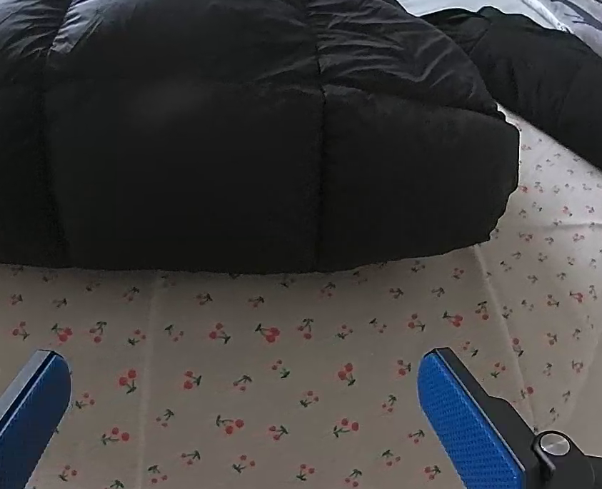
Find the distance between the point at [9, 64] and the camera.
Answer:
23.8 cm.
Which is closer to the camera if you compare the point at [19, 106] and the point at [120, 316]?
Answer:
The point at [19, 106].
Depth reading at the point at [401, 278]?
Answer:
38.5 cm.
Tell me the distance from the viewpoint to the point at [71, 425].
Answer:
26.4 cm.
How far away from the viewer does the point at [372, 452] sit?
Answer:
29.3 cm.
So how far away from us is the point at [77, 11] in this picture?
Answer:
25.1 cm.
